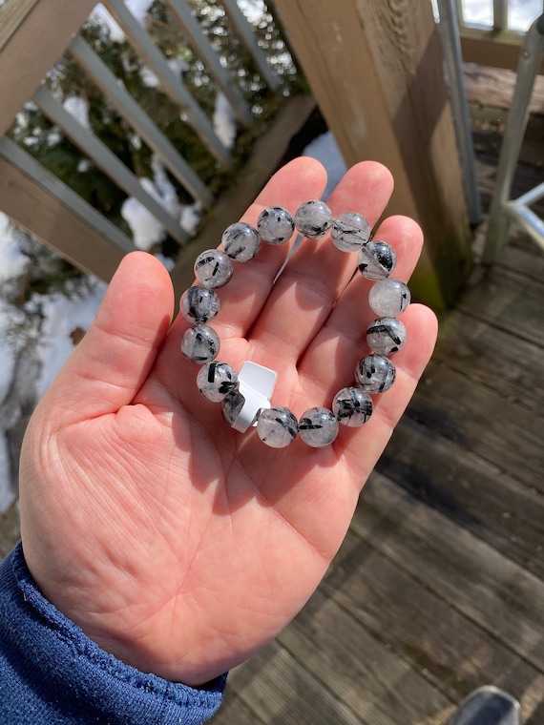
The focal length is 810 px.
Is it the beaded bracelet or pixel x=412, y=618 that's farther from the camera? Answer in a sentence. Checking the beaded bracelet against pixel x=412, y=618, the farther from the camera turns out to be pixel x=412, y=618.
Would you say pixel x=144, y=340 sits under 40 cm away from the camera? yes
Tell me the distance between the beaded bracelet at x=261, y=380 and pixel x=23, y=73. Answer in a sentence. A straight line from the beaded bracelet at x=261, y=380 to pixel x=23, y=73 would be 13.6 cm long.
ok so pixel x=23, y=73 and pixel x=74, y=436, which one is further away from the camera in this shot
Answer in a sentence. For pixel x=23, y=73 versus pixel x=74, y=436, the deeper object is pixel x=23, y=73.
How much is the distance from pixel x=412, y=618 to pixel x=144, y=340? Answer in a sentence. The segment joining pixel x=412, y=618 and pixel x=144, y=340 has a length of 18.1 cm.
